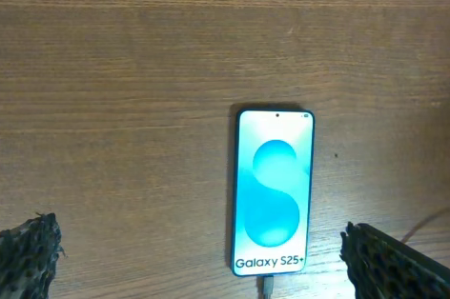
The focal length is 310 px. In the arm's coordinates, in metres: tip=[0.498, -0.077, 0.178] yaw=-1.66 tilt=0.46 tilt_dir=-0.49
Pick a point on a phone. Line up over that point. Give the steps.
Phone: at (276, 131)
Going straight down, the gripper lands at: (166, 159)
Error right in the image ≈ 0.099 m
Error up in the image ≈ 0.025 m
Image right, in the arm's axes = (cos(yaw), sin(yaw)) = (cos(-1.66), sin(-1.66)) = (-0.089, -0.996)
Image up, in the arm's axes = (-sin(yaw), cos(yaw)) = (0.996, -0.089)
Move = error right * image right + error up * image up = 0.099 * (-0.089, -0.996) + 0.025 * (0.996, -0.089) = (0.016, -0.101) m
Goal = tip + move = (0.498, -0.077) + (0.016, -0.101) = (0.514, -0.178) m
Distance to move = sqrt(0.016^2 + (-0.101)^2) = 0.102 m
Already lined up (within 0.02 m)? 0.102 >= 0.02, so no
